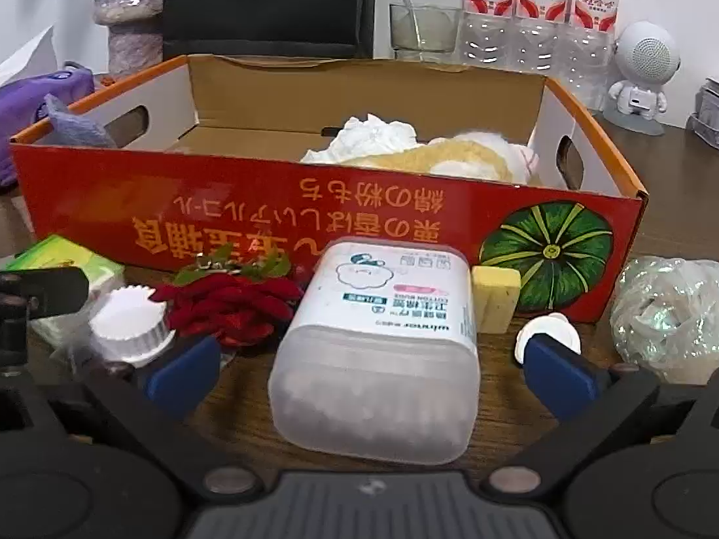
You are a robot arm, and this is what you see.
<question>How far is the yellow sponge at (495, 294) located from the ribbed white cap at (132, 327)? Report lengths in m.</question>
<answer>roughly 0.154 m</answer>
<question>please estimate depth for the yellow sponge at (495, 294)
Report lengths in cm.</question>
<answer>About 20.0 cm.</answer>
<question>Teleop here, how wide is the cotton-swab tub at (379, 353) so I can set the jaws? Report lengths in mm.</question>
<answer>63 mm wide.</answer>
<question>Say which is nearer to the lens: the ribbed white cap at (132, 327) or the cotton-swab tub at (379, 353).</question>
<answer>The cotton-swab tub is nearer the lens.</answer>
